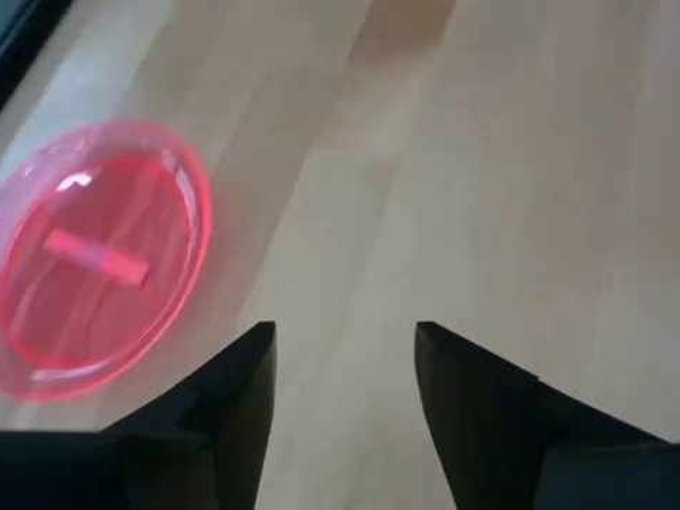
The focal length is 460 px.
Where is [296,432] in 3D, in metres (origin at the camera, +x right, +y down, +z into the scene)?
(-0.019, 0.075, 0.191)

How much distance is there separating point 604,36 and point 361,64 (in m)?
0.119

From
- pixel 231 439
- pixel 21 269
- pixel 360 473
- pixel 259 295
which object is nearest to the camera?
pixel 231 439

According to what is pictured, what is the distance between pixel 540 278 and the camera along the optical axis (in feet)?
0.637

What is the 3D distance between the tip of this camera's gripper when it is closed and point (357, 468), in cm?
9.8

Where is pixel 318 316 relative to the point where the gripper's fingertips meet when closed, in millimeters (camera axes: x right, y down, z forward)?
(-11, 8, 97)

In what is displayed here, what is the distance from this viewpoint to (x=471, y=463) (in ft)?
0.262

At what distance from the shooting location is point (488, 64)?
9.48 inches

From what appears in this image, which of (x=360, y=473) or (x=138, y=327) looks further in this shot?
(x=138, y=327)

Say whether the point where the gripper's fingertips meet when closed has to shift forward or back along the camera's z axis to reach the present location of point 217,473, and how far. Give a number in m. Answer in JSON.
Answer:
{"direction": "back", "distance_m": 0.053}

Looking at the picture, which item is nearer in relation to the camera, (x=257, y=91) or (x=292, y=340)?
(x=292, y=340)

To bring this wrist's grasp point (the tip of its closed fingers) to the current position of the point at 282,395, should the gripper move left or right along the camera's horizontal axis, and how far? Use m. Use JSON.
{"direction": "left", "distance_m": 0.026}

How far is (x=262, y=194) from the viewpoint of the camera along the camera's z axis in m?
0.237

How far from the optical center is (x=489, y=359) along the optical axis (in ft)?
0.284

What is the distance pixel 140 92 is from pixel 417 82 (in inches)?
6.87

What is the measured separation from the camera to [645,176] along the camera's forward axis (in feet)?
0.664

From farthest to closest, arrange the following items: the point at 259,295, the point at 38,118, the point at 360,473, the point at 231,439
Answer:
the point at 38,118 > the point at 259,295 > the point at 360,473 > the point at 231,439

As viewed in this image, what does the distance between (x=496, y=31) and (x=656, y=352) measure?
172 mm

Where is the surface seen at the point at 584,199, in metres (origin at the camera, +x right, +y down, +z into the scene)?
(0.103, -0.024, 0.204)

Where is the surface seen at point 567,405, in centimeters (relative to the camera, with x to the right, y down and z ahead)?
(3.3, 2.2, 6.9)

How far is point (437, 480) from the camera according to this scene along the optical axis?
17.5 cm

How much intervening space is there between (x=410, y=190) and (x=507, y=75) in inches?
3.09

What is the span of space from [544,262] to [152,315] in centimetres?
18.7

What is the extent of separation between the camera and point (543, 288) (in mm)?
192

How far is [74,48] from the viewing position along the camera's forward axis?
32.0 cm

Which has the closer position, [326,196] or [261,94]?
[326,196]
